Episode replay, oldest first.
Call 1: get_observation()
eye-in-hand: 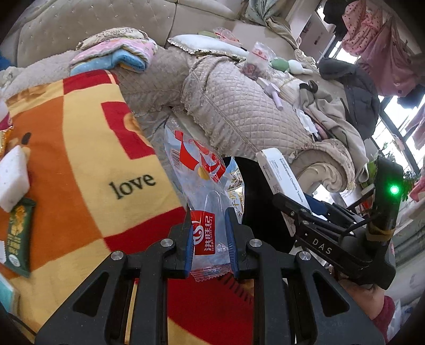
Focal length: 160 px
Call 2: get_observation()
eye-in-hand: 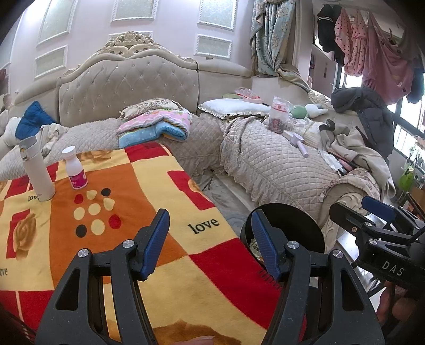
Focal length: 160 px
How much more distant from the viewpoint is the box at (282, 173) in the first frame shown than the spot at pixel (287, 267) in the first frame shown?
0.138 m.
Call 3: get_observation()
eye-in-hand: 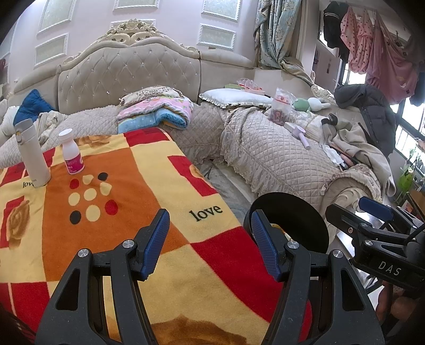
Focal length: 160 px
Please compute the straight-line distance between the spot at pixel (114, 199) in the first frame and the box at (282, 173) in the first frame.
0.210 m.
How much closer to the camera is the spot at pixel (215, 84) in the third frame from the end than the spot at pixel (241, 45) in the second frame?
0.802 m.
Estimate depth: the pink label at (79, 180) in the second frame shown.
0.318 m.
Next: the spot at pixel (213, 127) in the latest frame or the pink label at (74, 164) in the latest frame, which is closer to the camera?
The pink label at (74, 164) in the latest frame.
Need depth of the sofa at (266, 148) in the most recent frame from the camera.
0.903 m.
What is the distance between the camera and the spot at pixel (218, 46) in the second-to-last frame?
1.561 m.
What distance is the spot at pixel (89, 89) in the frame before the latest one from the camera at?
1.029 m.
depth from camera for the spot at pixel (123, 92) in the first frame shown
0.762 m.
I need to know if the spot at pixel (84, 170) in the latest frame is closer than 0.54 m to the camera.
Yes.
